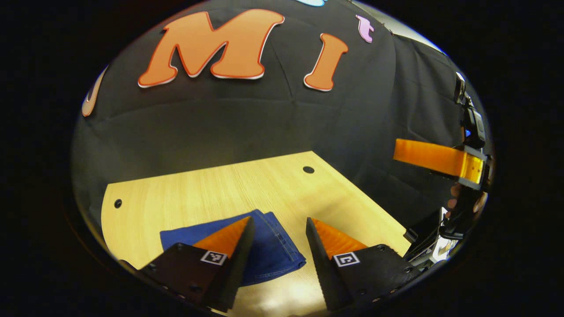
Input: For this image, is the camera closer to the spot at pixel (328, 78) or not, when compared with the spot at pixel (313, 104)?
Output: Yes
Input: the depth at the wooden bench seen at (211, 189)? Use centimeters. Roughly is fine. Digits only.
Output: 49
Input: Need the closer of the spot at pixel (188, 90) and the spot at pixel (324, 85) to the camera.
Output: spot at pixel (188, 90)
Input: Tell me the distance from the viewpoint to the spot at pixel (250, 149). Use centimeters. Roughly is fine. Digits only.
Output: 60
Input: How much more distant than the spot at pixel (243, 193) is the spot at pixel (343, 160)? Use centimeters. Roughly is fine. Digits only.
Output: 27
